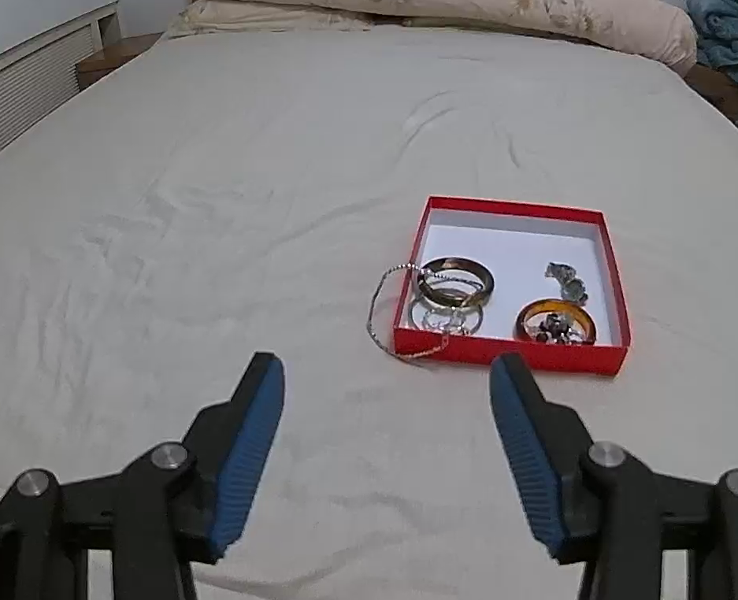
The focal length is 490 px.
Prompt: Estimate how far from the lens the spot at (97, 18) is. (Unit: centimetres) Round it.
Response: Somewhere near 167 centimetres.

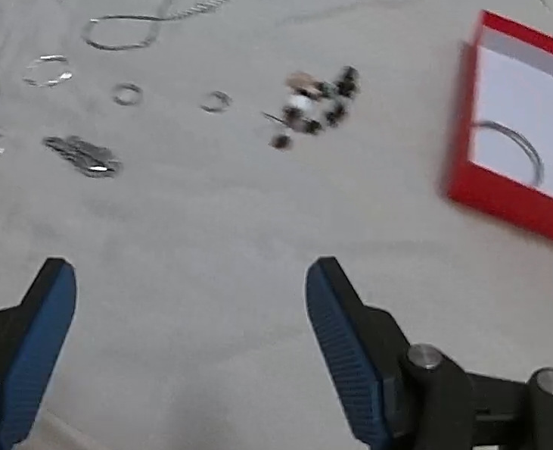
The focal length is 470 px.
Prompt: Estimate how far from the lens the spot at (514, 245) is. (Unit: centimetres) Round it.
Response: Somewhere near 29 centimetres.

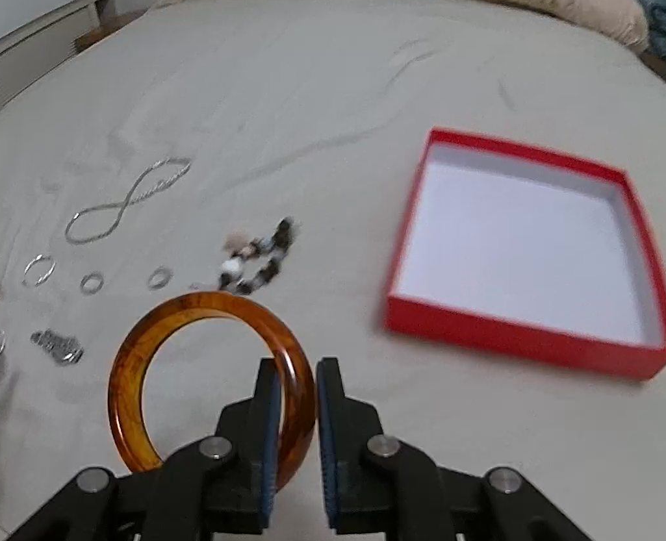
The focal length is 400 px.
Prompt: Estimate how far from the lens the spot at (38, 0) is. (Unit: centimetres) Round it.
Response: Somewhere near 107 centimetres.

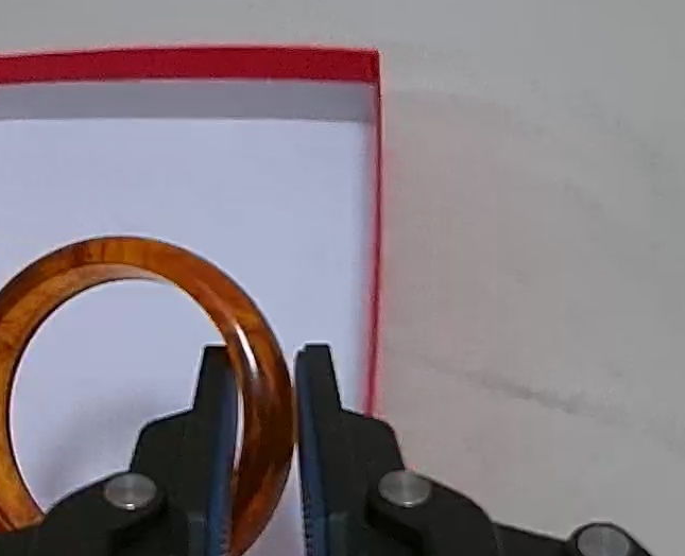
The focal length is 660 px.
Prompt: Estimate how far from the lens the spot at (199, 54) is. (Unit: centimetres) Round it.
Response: Somewhere near 25 centimetres.

